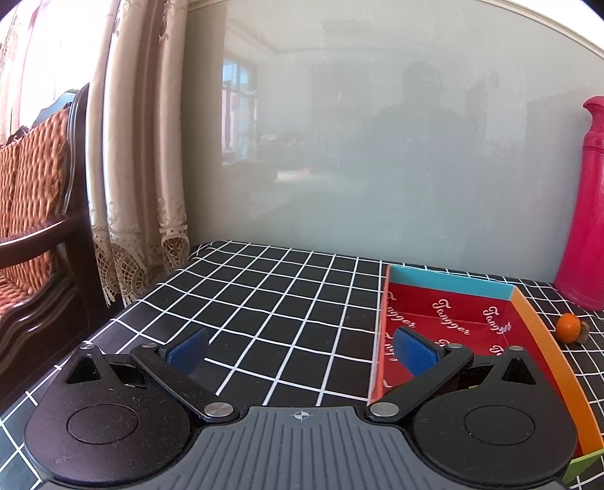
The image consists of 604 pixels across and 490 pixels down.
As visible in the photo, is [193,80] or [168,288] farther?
[193,80]

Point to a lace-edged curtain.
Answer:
(139,189)

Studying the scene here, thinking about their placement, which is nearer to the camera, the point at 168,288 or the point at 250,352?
the point at 250,352

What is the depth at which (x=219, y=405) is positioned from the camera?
6.3cm

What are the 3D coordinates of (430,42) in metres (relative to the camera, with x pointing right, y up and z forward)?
(0.224, 0.381, 0.343)

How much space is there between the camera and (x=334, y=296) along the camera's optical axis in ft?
1.158

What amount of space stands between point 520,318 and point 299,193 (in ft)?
1.358

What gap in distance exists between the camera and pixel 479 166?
40.3 cm

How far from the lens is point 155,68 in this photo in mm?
400

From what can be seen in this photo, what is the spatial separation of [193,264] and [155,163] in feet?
0.758

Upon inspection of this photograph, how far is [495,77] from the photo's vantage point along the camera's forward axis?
0.330m

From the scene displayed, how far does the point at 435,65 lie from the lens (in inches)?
14.18

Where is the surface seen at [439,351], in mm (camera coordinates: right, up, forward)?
(52, -35, 94)

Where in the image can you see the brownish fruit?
(583, 331)

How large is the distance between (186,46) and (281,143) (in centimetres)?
33.6

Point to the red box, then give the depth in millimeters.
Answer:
(529, 313), 222 millimeters

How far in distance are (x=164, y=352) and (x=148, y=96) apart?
544 mm

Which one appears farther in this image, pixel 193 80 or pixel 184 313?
pixel 193 80

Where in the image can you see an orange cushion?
[29, 196]

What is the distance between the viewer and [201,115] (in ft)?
1.642

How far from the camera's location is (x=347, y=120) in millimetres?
441
